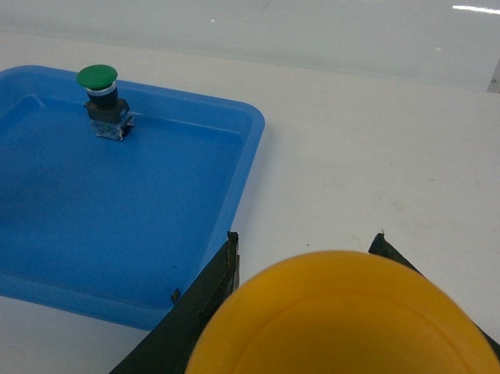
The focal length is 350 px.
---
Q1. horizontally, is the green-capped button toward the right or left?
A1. left

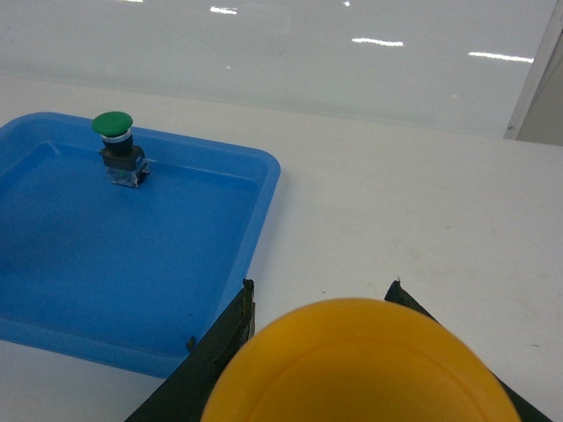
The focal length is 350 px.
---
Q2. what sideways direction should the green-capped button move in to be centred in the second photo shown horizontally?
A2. right

